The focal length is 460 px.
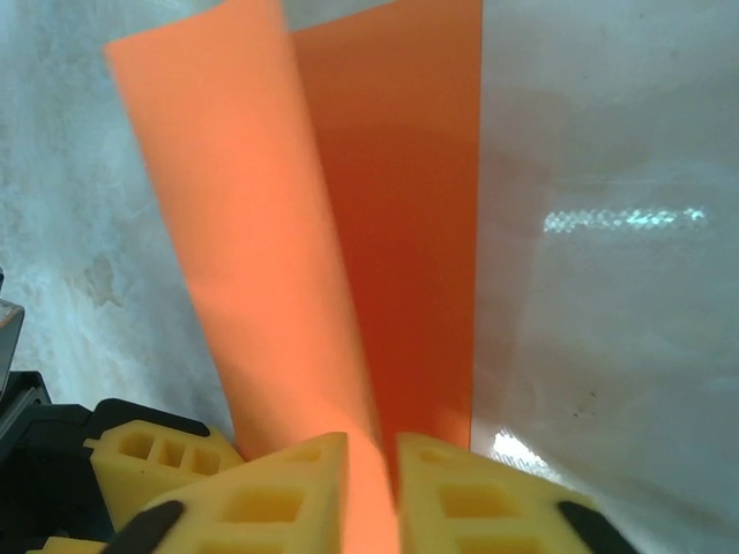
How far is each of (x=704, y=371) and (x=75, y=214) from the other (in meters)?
0.265

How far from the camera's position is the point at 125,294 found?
0.691ft

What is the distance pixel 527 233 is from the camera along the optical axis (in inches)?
3.39

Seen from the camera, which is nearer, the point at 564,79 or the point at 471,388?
the point at 564,79

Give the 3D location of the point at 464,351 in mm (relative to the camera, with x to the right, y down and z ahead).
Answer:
(21, 15, 99)

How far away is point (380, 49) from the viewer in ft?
0.318

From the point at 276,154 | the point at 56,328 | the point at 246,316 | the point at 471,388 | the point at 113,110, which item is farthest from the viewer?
the point at 56,328

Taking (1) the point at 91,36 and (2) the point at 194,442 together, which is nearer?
(2) the point at 194,442

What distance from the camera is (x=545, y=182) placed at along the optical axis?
82 mm

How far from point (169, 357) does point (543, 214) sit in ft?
0.548

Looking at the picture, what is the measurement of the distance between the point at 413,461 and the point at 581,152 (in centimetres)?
6.0

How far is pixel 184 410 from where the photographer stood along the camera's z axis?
0.194 m

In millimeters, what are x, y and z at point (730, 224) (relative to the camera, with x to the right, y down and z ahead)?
(53, -9, 67)

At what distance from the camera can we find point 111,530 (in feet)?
0.456

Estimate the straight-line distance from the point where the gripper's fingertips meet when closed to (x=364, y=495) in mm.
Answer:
41

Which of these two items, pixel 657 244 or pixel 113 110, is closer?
pixel 657 244

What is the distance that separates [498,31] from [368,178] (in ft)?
0.129

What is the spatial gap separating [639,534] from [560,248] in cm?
5.5

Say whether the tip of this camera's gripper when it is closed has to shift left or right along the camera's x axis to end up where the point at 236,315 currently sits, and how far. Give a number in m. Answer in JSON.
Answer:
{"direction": "left", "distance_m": 0.045}

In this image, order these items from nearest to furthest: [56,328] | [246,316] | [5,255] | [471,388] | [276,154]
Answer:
[471,388] → [276,154] → [246,316] → [56,328] → [5,255]

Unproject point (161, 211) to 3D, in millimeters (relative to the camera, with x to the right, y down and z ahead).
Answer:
(-81, -27, 175)

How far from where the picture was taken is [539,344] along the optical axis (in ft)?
0.290

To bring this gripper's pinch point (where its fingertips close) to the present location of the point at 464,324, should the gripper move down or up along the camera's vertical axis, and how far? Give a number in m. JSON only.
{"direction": "up", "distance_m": 0.026}

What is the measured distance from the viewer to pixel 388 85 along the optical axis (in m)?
0.097

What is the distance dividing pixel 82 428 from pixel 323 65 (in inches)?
5.28

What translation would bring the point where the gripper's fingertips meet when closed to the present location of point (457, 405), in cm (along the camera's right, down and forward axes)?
(1.9, -0.7, 0.9)

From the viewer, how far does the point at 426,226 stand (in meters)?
0.098
